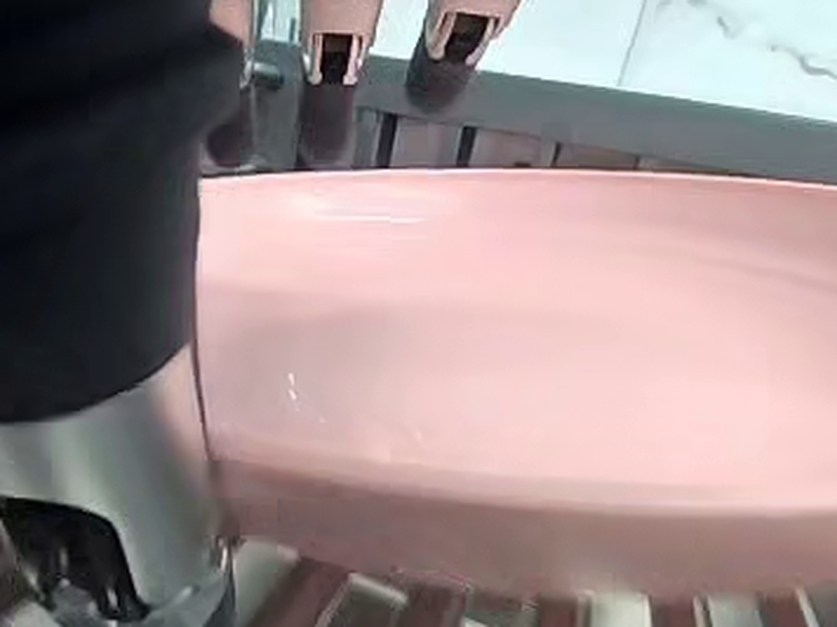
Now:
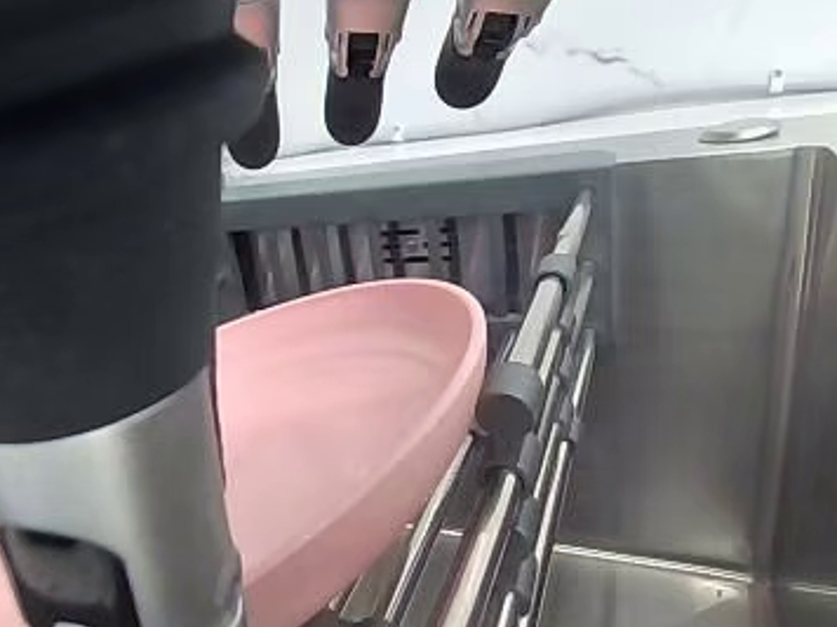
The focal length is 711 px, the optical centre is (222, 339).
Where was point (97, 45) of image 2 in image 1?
on the gripper
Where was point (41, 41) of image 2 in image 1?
on the gripper
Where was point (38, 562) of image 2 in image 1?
on the gripper
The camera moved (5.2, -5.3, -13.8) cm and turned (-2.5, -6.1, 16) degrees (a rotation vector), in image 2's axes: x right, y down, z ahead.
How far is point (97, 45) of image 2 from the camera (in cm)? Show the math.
In image 1: it moves with the camera, so can't triangulate
Depth ≈ 4.8 cm
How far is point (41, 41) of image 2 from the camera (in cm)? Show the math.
In image 1: it moves with the camera, so can't triangulate
Depth ≈ 4.6 cm
